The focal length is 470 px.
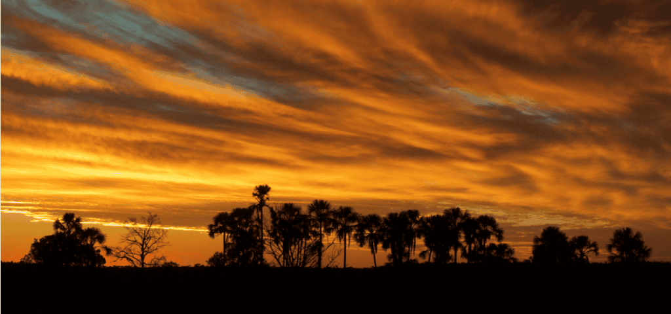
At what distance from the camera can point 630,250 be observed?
242ft

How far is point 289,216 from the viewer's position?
5081 centimetres

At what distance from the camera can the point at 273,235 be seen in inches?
1901

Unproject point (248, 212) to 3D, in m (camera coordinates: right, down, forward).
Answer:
(-14.63, 9.33, 79.69)

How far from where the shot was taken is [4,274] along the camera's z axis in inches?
2231

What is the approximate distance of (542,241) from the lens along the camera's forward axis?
7438 cm

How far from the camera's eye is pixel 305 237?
49.2m

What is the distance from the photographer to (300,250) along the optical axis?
1884 inches

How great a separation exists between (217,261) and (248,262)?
37.6 ft

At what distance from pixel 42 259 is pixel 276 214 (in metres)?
51.7

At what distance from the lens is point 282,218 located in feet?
161

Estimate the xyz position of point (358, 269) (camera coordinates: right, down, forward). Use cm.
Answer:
(348, 1738, 7269)

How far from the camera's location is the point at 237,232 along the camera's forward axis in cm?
7094

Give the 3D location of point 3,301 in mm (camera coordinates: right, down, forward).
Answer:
(-32092, 13971, 45719)

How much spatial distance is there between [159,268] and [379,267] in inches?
1287

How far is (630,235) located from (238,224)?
62.6 m

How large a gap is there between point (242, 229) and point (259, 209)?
4259mm
